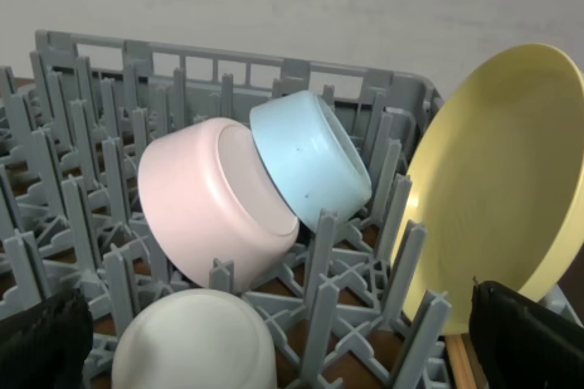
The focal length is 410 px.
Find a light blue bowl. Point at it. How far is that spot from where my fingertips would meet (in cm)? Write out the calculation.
Where the fingertips would meet: pixel (270, 308), depth ≈ 9.5 cm
Light blue bowl: pixel (310, 155), depth ≈ 27.1 cm
Forward = object depth - fingertip depth = 27.1 - 9.5 = 17.6 cm
Right of the fingertips ≈ 2.4 cm
Down from the fingertips ≈ -3.9 cm
Total distance = √(forward² + right² + down²) = √(17.6² + 2.4² + (-3.9)²) = 18.2 cm
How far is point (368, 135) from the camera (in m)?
0.435
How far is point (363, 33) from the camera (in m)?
0.566
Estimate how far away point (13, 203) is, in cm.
27.7
